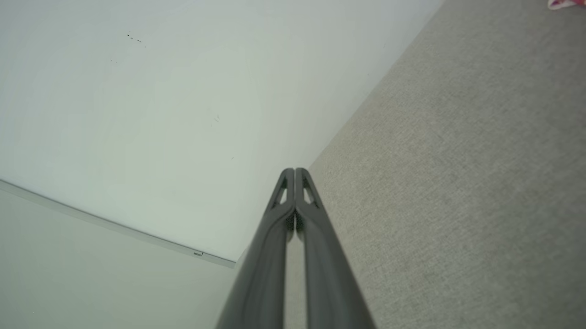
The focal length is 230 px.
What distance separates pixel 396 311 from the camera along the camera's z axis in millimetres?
175

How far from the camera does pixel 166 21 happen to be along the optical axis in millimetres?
498

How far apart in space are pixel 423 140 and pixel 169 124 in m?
0.649

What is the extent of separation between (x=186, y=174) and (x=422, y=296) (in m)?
0.738

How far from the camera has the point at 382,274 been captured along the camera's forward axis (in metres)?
0.200

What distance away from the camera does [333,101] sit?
603 mm

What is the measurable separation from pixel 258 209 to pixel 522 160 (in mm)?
762

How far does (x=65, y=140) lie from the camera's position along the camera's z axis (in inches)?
26.38

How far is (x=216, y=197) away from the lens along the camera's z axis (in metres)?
0.802

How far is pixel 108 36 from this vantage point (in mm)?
513

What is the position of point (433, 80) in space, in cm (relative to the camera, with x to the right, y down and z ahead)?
(16.1, -9.4, 25.2)

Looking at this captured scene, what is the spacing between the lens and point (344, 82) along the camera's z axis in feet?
1.891

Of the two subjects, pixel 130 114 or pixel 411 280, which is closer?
pixel 411 280

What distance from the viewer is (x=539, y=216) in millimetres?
125

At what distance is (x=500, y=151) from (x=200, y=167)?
726mm

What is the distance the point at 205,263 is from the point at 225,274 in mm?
103

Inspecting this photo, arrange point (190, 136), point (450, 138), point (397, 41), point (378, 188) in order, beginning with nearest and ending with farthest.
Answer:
point (450, 138)
point (378, 188)
point (397, 41)
point (190, 136)

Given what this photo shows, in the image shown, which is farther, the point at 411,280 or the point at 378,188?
the point at 378,188

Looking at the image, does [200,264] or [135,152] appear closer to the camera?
[135,152]

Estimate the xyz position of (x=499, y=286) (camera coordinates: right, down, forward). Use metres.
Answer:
(0.124, 0.074, 0.128)

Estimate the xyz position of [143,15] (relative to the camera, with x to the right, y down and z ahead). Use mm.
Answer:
(-335, -334, 492)

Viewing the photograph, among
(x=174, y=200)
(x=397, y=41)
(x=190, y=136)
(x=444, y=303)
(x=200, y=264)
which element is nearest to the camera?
(x=444, y=303)

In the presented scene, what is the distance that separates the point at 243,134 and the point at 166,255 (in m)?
0.692
